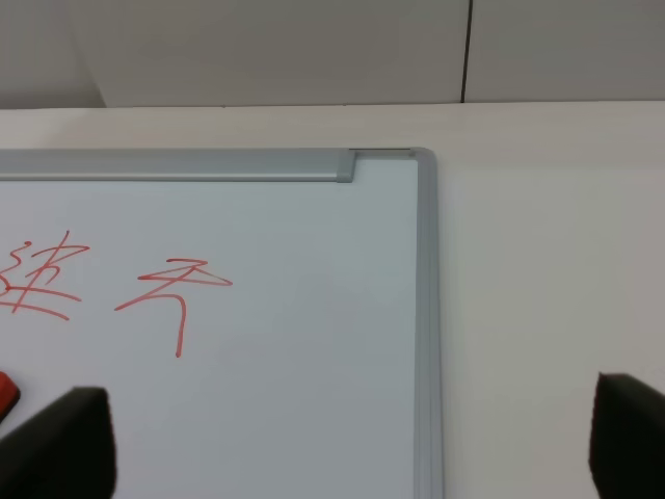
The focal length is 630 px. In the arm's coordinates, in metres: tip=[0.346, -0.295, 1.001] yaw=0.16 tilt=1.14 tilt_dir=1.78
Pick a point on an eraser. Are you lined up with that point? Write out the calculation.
Eraser: pixel (10, 394)
Going straight down, the gripper lands: below the image
Error right in the image: about -0.237 m
Error up in the image: about 0.165 m
Image right, in the arm's axes = (cos(yaw), sin(yaw)) = (cos(0.16), sin(0.16)) = (0.987, 0.159)
Image up, in the arm's axes = (-sin(yaw), cos(yaw)) = (-0.159, 0.987)
Move = error right * image right + error up * image up = -0.237 * (0.987, 0.159) + 0.165 * (-0.159, 0.987) = (-0.260, 0.125) m
Goal = tip + move = (0.346, -0.295) + (-0.260, 0.125) = (0.086, -0.170) m
Distance to move = sqrt((-0.260)^2 + 0.125^2) = 0.288 m
Lined up (within 0.02 m)? 0.288 >= 0.02, so no
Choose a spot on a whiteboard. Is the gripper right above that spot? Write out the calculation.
Whiteboard: pixel (287, 390)
Going straight down, the gripper lands: below the image
Error right in the image: about -0.051 m
Error up in the image: about 0.161 m
Image right, in the arm's axes = (cos(yaw), sin(yaw)) = (cos(0.16), sin(0.16)) = (0.987, 0.159)
Image up, in the arm's axes = (-sin(yaw), cos(yaw)) = (-0.159, 0.987)
Move = error right * image right + error up * image up = -0.051 * (0.987, 0.159) + 0.161 * (-0.159, 0.987) = (-0.076, 0.151) m
Goal = tip + move = (0.346, -0.295) + (-0.076, 0.151) = (0.270, -0.144) m
Distance to move = sqrt((-0.076)^2 + 0.151^2) = 0.169 m
Lined up (within 0.02 m)? 0.169 >= 0.02, so no
